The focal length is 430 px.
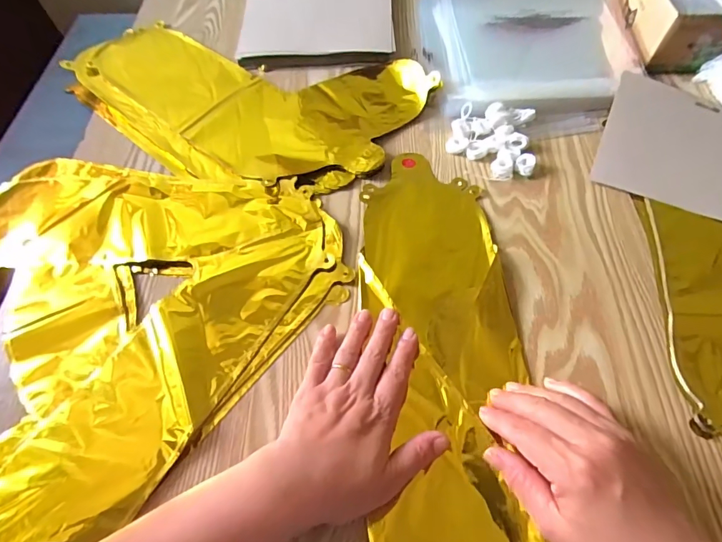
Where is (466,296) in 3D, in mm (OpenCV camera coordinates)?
(92, 22, 375)

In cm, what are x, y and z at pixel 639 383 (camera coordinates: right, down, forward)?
(22.2, 9.0, 33.9)

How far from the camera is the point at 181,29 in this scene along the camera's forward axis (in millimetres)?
611

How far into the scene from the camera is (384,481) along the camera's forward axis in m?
0.280

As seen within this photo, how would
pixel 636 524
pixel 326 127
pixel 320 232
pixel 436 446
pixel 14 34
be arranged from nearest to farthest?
pixel 636 524
pixel 436 446
pixel 320 232
pixel 326 127
pixel 14 34

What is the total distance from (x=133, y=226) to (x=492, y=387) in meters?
0.370

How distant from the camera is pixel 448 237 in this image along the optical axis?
0.413 metres

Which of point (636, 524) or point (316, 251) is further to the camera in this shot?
point (316, 251)

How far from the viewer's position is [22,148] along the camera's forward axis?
0.542 metres

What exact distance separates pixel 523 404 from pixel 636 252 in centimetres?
21.1

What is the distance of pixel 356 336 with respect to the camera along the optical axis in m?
0.348

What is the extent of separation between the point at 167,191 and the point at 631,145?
0.498 m

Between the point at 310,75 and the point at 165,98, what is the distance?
0.184m

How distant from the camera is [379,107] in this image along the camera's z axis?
0.502m

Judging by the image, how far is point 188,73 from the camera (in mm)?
555

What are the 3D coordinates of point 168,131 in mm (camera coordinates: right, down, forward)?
(-228, -166, 506)

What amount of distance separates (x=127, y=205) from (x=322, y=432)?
31.7 cm

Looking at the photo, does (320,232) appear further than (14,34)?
No

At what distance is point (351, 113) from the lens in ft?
1.644

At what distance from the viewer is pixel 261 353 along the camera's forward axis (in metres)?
0.360

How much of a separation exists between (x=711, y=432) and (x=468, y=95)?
38.9 centimetres

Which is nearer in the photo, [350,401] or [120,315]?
[350,401]

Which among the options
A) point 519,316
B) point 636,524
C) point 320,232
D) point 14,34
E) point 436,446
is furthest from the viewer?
point 14,34
